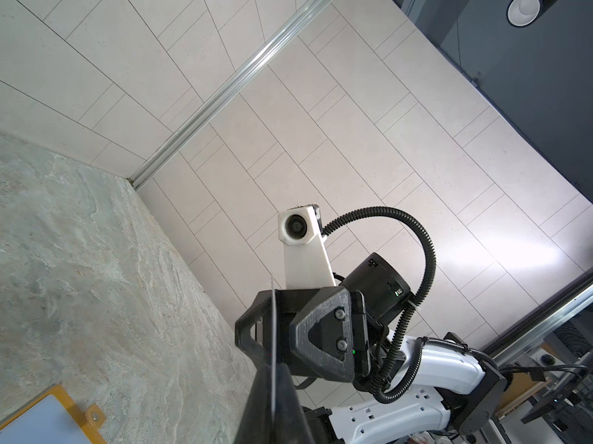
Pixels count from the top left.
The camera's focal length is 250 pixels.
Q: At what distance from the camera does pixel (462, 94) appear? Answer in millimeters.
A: 769 millimeters
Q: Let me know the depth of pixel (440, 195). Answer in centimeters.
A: 74.7 centimeters
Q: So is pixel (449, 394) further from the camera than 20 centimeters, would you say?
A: Yep
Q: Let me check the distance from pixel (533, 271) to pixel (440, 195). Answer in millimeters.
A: 294 millimeters
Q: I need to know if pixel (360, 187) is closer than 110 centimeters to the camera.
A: Yep
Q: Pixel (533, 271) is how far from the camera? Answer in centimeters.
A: 71.8 centimeters
